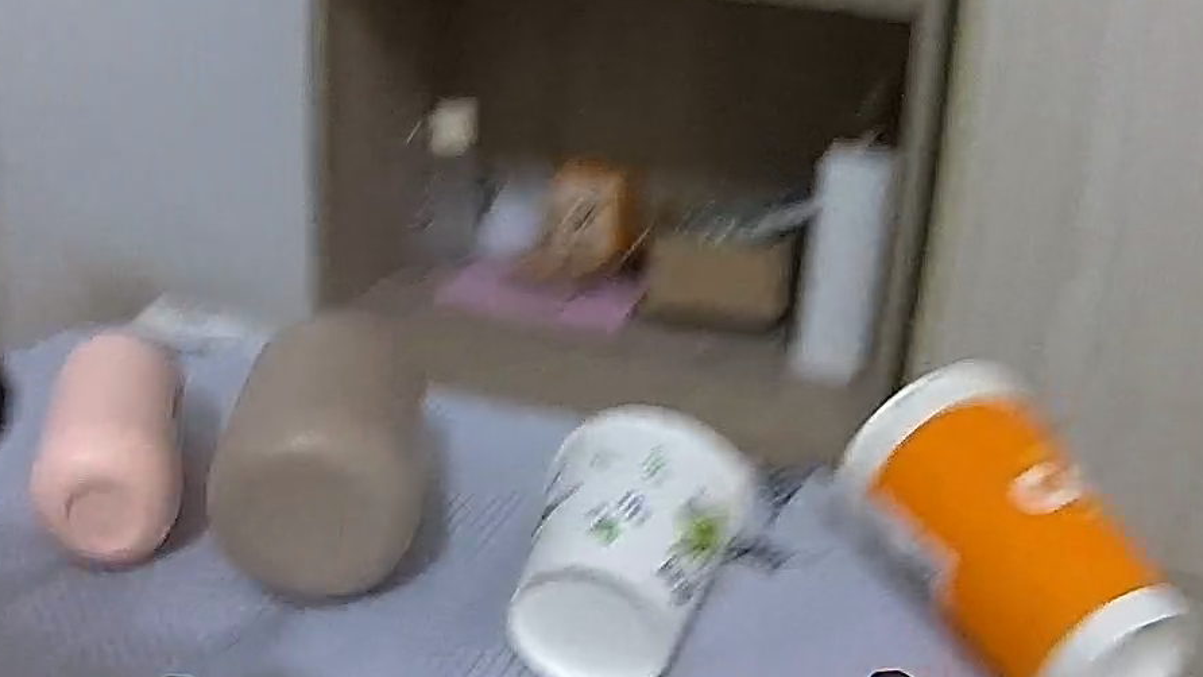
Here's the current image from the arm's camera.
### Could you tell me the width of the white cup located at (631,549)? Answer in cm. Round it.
6 centimeters

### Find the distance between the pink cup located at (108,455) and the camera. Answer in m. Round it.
0.34 meters

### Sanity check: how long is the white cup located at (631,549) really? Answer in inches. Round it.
4 inches

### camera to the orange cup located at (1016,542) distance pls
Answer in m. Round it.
0.31 meters

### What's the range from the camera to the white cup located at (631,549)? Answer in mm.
306 millimeters

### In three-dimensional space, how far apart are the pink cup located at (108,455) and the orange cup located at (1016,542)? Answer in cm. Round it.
32 centimeters

